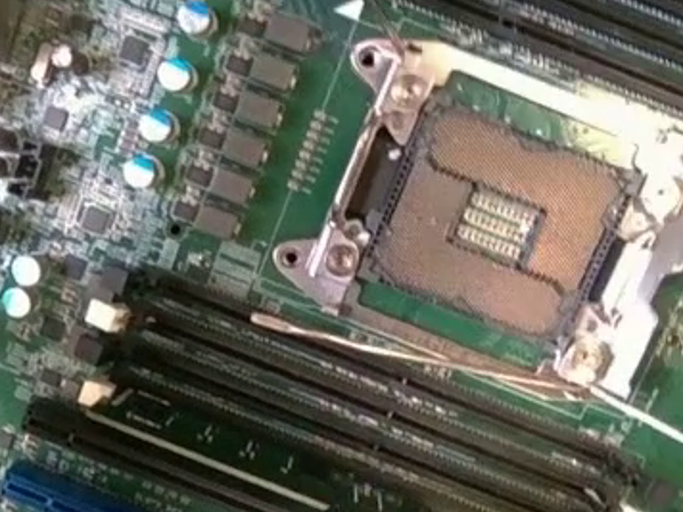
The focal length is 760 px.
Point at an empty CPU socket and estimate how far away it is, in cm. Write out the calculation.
Location: (501, 219)
Edge pixels: (396, 184), (602, 264)
Size in pixels = √((602 − 396)² + (264 − 184)²) = 221 px
True size ≈ 5.8 cm
Depth = focal length × true size / size in pixels = 760 × 5.8 / 221 = 19.9 cm
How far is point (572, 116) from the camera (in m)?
0.19
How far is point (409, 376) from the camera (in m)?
0.21
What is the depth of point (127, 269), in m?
0.19
